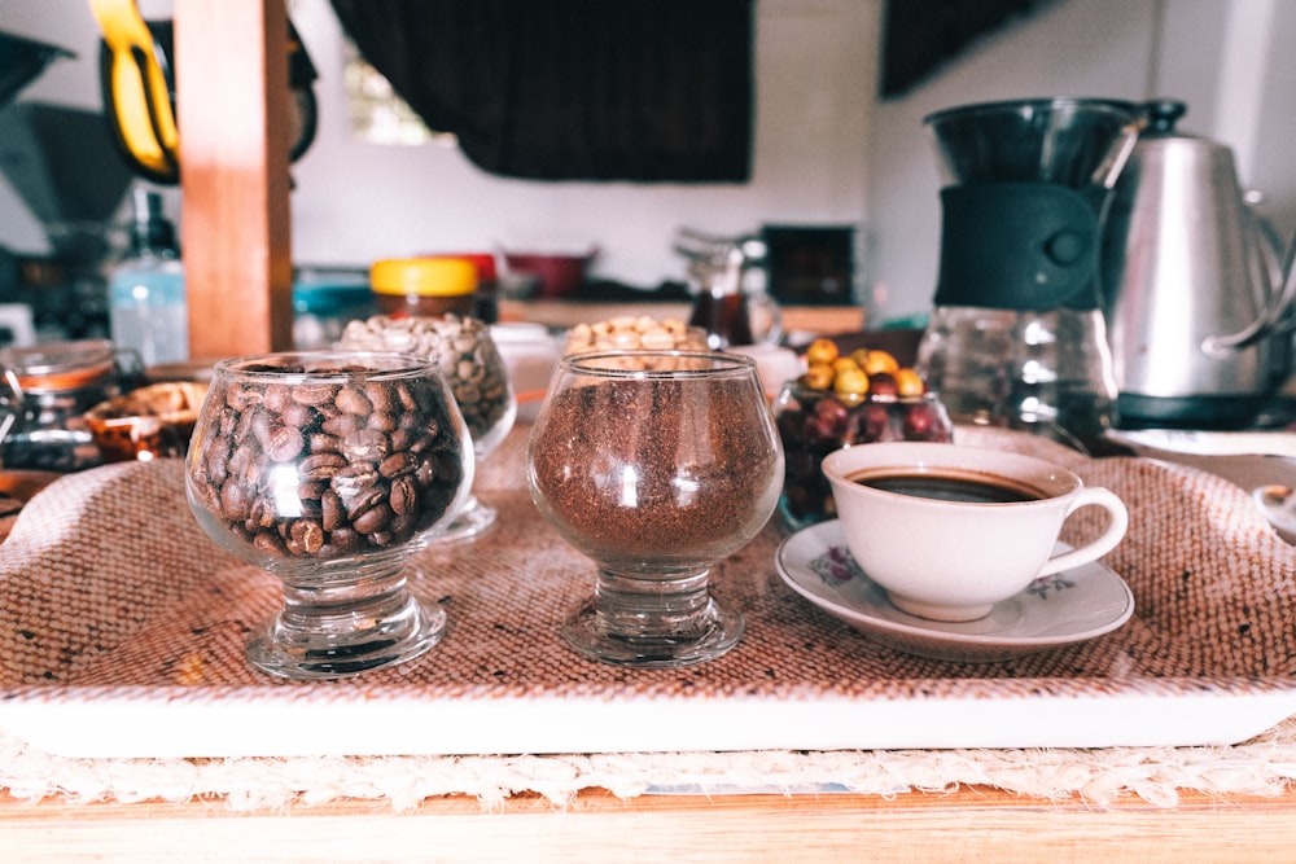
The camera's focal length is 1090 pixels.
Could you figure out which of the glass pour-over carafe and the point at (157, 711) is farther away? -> glass pour-over carafe
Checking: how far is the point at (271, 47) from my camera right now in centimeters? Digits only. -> 64.8
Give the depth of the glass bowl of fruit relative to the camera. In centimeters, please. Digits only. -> 55.2
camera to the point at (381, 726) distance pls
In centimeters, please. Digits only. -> 34.4
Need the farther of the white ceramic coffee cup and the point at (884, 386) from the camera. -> point at (884, 386)
